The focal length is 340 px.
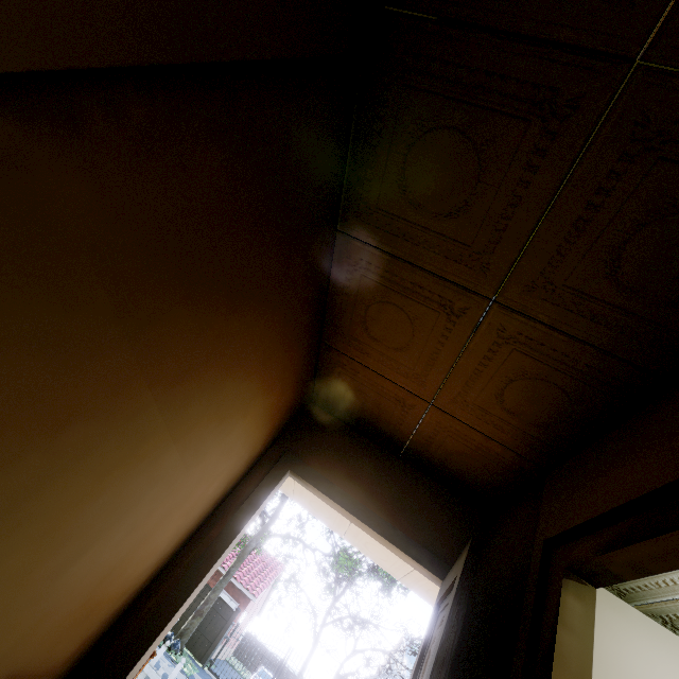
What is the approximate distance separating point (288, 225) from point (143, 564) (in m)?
2.16

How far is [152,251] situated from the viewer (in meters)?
1.08

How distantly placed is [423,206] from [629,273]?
929mm

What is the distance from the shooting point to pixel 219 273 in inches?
54.6

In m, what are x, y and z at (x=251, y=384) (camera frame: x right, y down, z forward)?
(-0.55, 0.28, 2.12)

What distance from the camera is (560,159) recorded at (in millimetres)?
1328

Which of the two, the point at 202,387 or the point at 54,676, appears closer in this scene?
the point at 202,387

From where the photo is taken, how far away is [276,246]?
5.38ft

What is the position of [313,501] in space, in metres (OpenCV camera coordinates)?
(-0.39, 2.46, 5.16)

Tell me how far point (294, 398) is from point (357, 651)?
2393 centimetres

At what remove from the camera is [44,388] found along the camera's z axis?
99 centimetres

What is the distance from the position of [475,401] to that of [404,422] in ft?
2.36

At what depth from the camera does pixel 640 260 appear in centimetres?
137

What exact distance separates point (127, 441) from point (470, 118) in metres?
1.95

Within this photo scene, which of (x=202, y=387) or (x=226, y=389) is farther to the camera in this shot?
(x=226, y=389)

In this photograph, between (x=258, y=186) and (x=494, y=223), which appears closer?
(x=258, y=186)

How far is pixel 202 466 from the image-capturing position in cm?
208

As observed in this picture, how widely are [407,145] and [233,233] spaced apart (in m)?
0.92

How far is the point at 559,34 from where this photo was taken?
1.15 meters

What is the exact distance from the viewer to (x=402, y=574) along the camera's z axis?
4867 millimetres

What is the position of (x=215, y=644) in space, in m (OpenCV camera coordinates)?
(-6.27, 15.48, 17.23)

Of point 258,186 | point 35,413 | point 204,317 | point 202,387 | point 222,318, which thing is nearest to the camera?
point 35,413

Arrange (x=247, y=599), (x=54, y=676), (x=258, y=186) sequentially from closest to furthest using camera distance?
(x=258, y=186), (x=54, y=676), (x=247, y=599)
